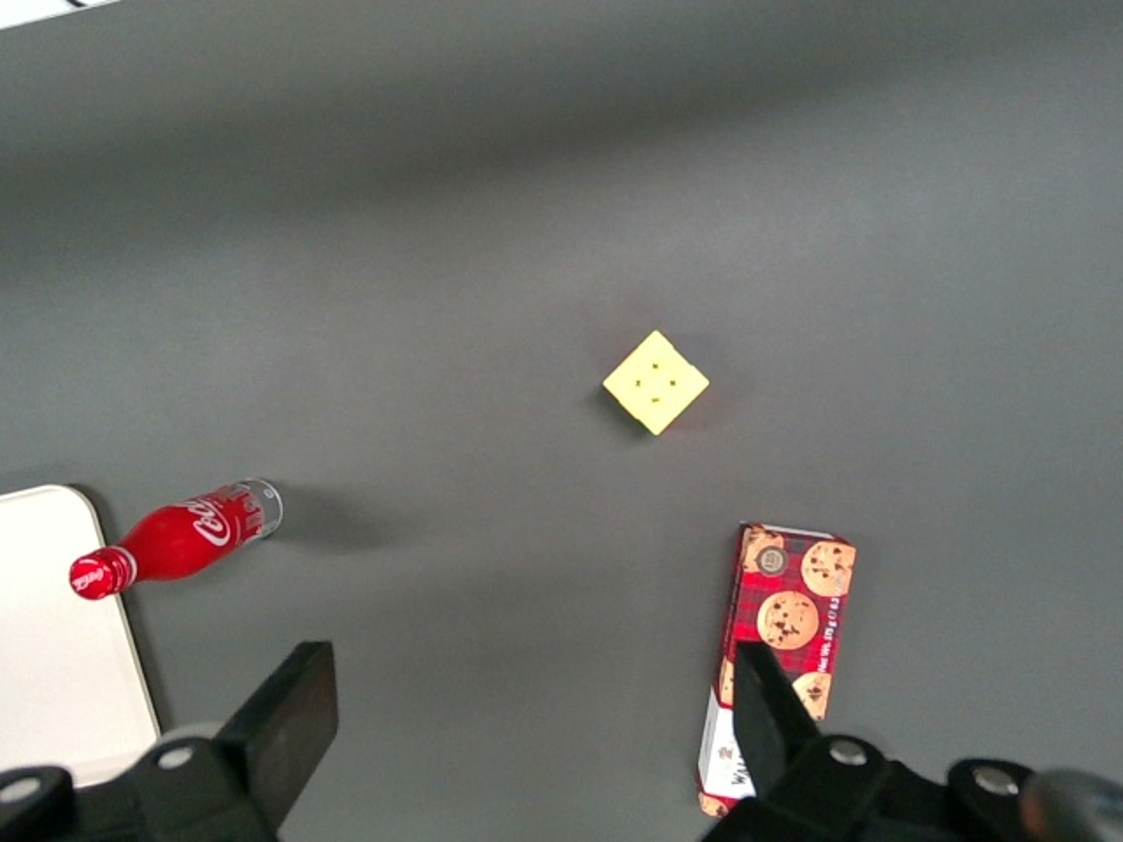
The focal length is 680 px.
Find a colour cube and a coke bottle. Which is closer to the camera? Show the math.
Colour cube: pixel (657, 381), depth: about 50.0 cm
Coke bottle: pixel (178, 544), depth: about 45.0 cm
Depths: 45.0 < 50.0
Closer to the camera: coke bottle
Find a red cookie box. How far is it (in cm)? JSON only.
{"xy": [788, 618], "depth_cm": 52.8}
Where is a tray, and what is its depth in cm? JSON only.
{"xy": [55, 632], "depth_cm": 59.1}
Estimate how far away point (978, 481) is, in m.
0.554
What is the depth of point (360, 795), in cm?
59.7
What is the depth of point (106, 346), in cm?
56.8
